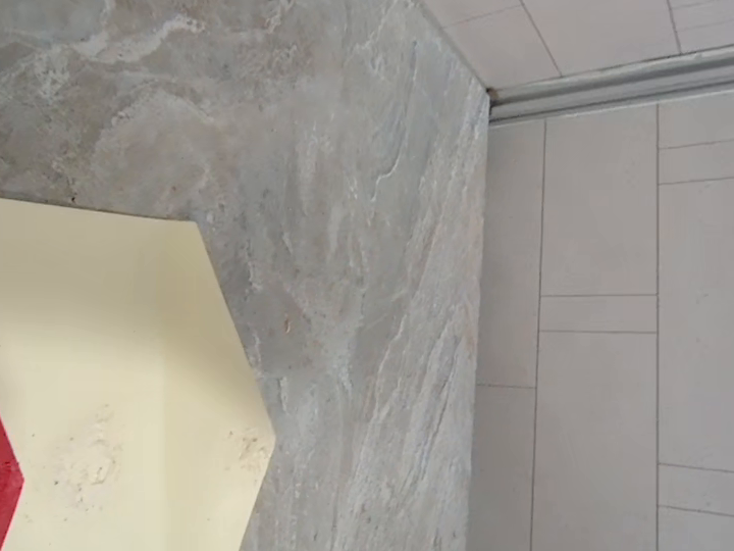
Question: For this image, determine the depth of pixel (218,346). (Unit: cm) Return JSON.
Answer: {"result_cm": 35.9}

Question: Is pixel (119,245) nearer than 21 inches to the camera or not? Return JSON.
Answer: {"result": true}

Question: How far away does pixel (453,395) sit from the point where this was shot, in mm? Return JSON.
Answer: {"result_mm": 684}

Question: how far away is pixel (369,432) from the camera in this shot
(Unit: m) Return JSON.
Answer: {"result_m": 0.544}

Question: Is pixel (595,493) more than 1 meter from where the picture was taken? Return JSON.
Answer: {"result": false}

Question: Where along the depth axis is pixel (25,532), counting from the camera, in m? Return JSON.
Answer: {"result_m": 0.286}

